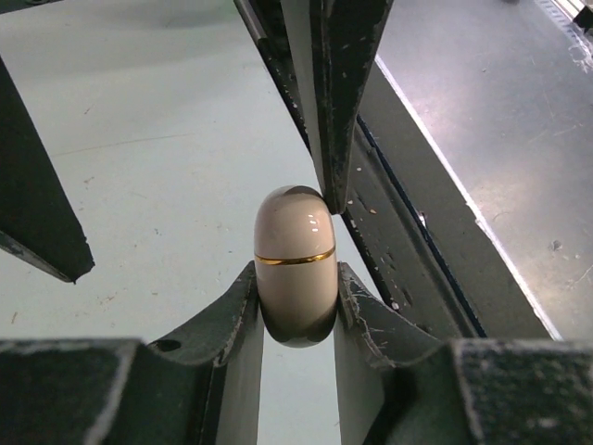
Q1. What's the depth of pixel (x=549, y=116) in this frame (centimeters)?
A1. 46.4

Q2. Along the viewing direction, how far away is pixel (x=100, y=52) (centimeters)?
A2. 37.6

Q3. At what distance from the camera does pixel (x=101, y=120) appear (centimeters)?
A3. 34.0

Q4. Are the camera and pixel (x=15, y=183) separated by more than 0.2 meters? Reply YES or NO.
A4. NO

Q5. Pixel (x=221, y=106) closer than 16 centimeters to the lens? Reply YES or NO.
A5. NO

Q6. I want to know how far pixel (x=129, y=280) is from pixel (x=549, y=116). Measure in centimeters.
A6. 48.7

